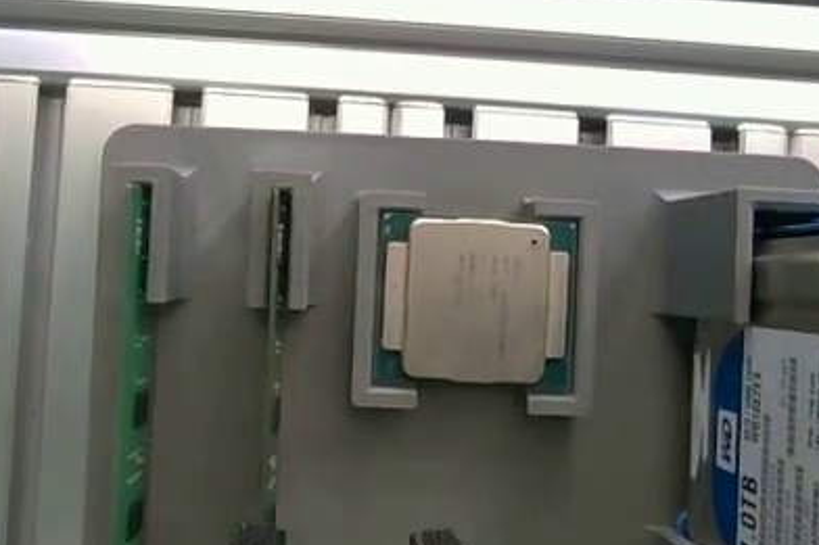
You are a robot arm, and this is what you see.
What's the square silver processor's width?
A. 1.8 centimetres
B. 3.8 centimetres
B.
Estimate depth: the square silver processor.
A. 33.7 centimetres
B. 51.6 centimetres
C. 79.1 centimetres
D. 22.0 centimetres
D.
